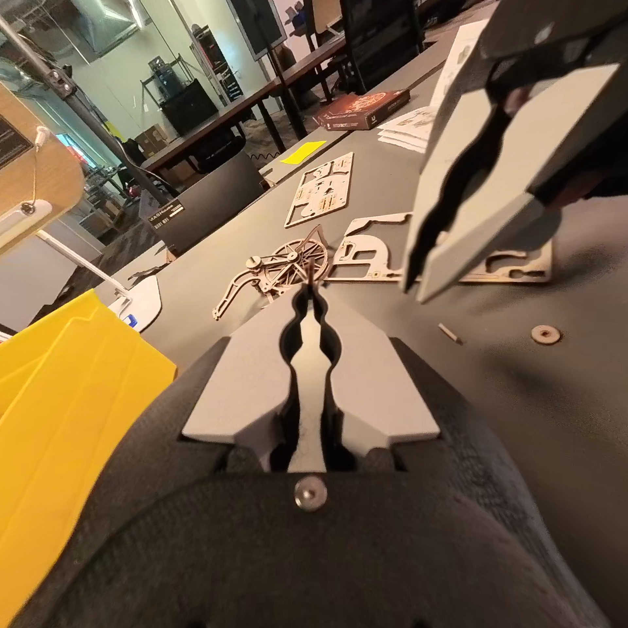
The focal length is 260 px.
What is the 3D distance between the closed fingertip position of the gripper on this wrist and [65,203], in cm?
36.7

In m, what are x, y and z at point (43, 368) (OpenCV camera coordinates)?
(-0.159, 0.032, 0.155)

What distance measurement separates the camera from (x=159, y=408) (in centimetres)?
7.0

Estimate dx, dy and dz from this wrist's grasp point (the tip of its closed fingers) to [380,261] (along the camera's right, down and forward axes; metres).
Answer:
(0.058, -0.031, 0.079)

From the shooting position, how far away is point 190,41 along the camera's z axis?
14.570 feet

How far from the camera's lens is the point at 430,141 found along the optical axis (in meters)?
0.147

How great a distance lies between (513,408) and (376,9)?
93.72 inches

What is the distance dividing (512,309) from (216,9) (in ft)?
23.714

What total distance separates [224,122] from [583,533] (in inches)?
99.36

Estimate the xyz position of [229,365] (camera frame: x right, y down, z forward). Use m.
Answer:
(-0.027, 0.016, 0.084)

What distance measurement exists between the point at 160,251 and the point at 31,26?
6425 mm

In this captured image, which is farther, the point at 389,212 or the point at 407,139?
the point at 407,139

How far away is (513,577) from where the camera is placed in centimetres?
4.1

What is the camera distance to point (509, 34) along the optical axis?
0.115 meters

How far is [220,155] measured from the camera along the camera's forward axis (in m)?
2.550

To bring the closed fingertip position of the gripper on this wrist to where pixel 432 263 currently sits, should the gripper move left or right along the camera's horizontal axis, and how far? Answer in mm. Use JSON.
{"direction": "right", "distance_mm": 59}

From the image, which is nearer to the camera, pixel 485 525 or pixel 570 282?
pixel 485 525

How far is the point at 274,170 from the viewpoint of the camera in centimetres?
56.2

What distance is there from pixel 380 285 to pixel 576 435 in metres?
0.142

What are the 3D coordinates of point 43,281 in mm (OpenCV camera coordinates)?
(-3668, -436, 3566)

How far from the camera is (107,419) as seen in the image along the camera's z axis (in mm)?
181

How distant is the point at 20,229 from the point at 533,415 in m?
0.489

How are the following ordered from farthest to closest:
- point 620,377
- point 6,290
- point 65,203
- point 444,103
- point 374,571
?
1. point 6,290
2. point 65,203
3. point 444,103
4. point 620,377
5. point 374,571

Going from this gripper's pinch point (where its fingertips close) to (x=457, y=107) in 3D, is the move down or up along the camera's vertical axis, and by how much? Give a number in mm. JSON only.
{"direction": "up", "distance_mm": 92}

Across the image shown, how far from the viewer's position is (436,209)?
0.446 feet

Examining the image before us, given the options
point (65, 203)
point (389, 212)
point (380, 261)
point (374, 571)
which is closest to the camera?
point (374, 571)

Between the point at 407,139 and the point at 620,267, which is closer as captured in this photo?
the point at 620,267
